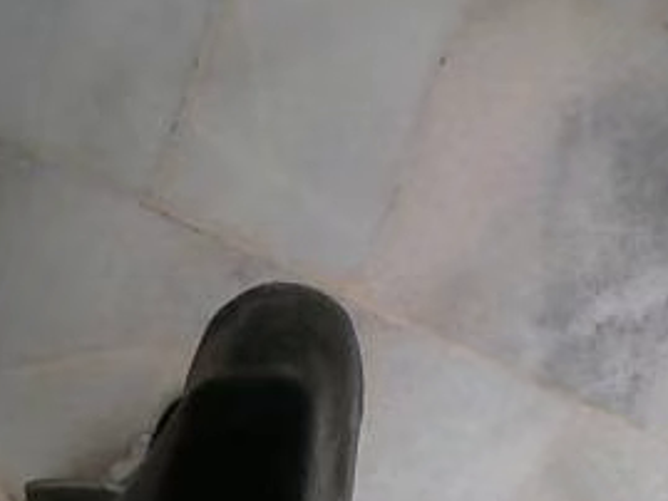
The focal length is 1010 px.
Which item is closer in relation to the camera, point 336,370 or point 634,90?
point 336,370

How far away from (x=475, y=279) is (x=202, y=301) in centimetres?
17.7

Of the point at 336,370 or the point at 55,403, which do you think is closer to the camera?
the point at 336,370

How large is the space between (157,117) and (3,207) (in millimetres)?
112

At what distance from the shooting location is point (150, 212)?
0.66 m

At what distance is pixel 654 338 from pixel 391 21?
0.894 ft

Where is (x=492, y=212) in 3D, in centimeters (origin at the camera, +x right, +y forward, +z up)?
(10.5, 65.5, 2.5)

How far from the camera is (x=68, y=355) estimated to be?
2.134ft

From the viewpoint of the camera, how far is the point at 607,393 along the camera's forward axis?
0.65 metres

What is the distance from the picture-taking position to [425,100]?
658mm

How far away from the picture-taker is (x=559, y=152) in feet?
2.15

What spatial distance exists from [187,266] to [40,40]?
17.1cm

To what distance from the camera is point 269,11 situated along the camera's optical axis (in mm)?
661

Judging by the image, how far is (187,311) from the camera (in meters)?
0.65

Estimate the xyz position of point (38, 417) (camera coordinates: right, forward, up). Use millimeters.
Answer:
(-186, 648, -107)

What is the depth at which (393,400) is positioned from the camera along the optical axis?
0.65m

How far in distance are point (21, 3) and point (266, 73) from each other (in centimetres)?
16.1

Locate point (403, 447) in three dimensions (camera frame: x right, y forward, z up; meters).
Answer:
(0.046, 0.649, -0.130)

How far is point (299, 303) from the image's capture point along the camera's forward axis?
0.09m

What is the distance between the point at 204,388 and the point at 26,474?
611 mm
